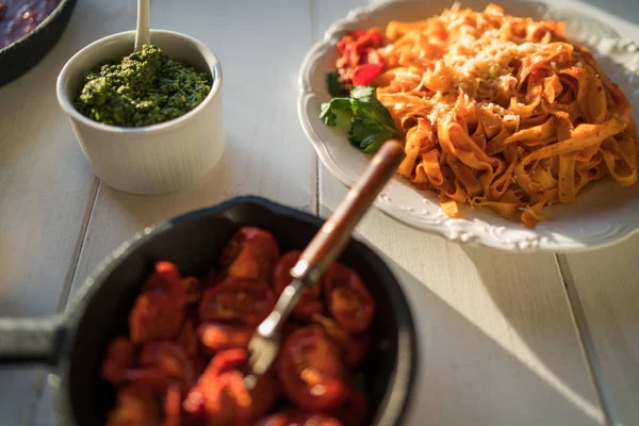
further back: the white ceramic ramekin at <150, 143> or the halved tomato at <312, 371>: the white ceramic ramekin
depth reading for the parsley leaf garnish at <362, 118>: 535 mm
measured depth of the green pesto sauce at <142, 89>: 502 mm
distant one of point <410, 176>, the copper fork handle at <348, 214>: point <410, 176>
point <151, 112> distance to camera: 490 mm
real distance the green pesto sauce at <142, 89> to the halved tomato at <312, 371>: 200 mm
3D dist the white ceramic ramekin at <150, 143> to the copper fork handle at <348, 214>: 151 mm
